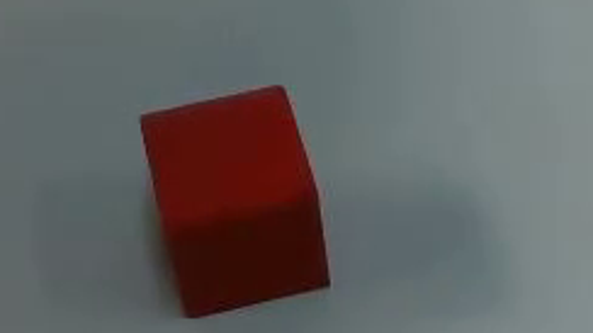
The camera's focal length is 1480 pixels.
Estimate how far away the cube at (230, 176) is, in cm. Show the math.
Physical size ≈ 6.8 cm
Endpoints: (213, 100), (259, 302)
Size in pixels = √((259 − 213)² + (302 − 100)²) = 207 px
Distance from the camera = focal length × physical size ÷ size in pixels = 1480 × 6.8 ÷ 207 = 48.6 cm
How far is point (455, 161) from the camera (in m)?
0.531
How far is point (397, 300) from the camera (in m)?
0.492
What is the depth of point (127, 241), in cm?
51.5
